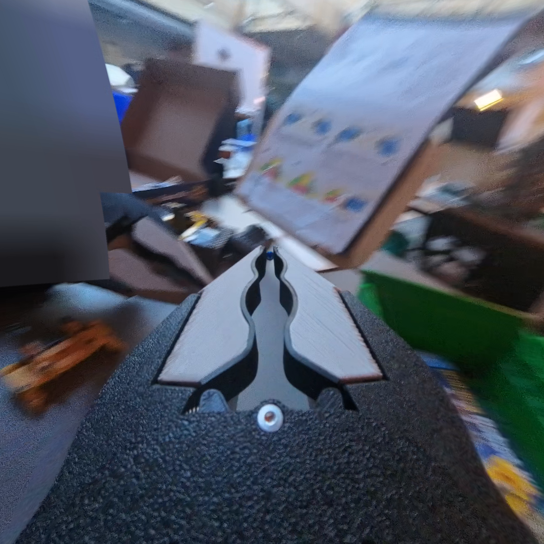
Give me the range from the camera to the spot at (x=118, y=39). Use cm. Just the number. 487.8
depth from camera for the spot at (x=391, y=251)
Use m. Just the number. 1.942
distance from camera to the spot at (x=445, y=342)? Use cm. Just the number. 31.1
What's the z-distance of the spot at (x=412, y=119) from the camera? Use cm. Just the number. 34.6
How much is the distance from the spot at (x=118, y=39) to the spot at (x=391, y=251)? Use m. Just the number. 7.086
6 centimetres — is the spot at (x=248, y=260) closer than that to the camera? nope
